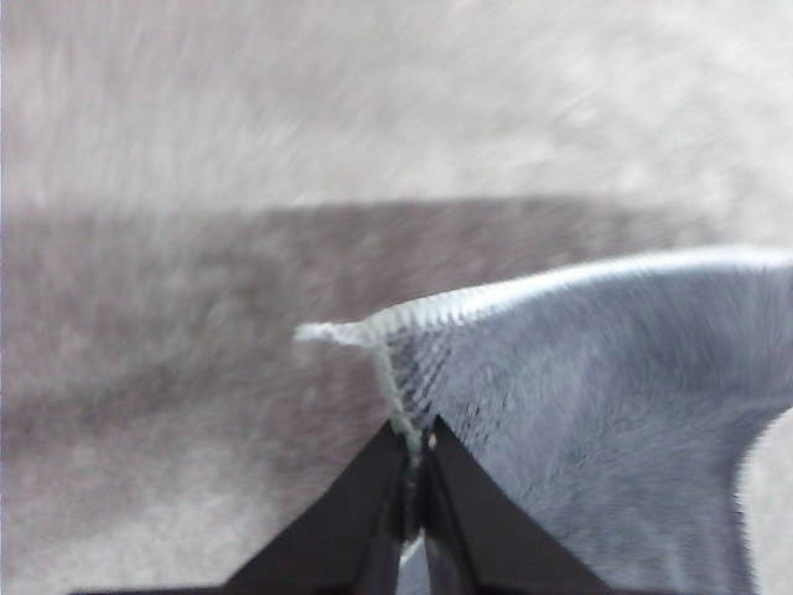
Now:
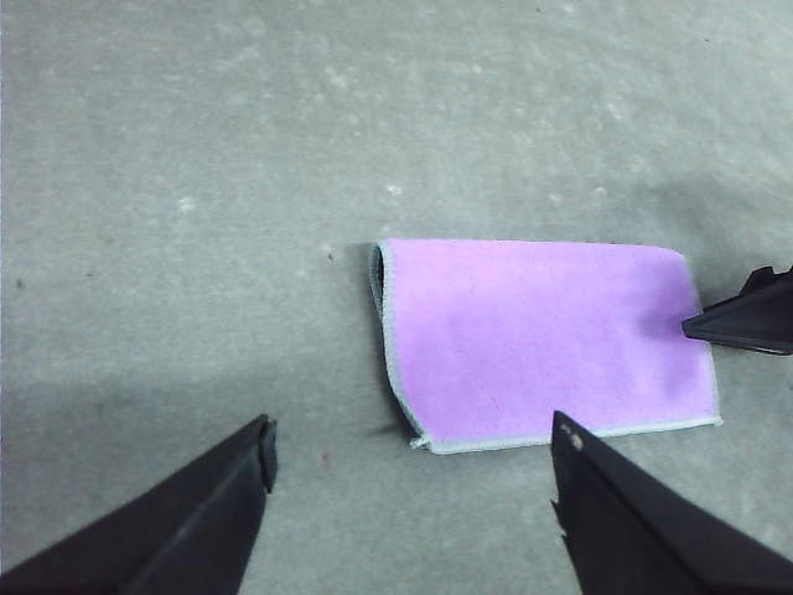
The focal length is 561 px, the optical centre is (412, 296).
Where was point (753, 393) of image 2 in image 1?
out of view
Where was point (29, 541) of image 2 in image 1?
out of view
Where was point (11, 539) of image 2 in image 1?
out of view
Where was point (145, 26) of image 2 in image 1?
out of view
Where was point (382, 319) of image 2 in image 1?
out of view
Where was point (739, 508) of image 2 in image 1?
out of view
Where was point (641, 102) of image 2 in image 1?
[741, 179]
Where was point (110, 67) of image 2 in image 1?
out of view
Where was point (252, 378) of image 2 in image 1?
out of view
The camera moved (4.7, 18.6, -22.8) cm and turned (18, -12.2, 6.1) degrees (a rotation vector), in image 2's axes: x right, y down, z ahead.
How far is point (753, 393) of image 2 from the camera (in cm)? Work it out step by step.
Same point in image 1: out of view, so can't triangulate
Depth by eye ≈ 41.2 cm
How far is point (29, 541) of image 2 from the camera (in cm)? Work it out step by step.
Same point in image 1: out of view, so can't triangulate
Depth by eye ≈ 21.9 cm
